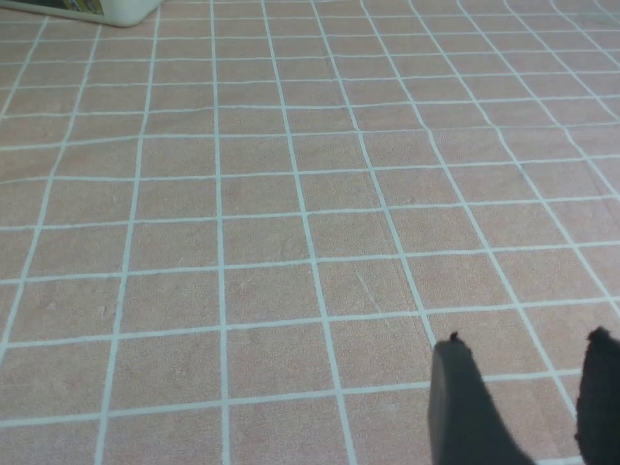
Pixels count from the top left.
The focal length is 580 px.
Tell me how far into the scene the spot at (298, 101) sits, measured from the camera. around 426 mm
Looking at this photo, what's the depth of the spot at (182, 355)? around 258 mm
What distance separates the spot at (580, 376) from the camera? around 262 mm
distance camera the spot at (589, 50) around 513 mm
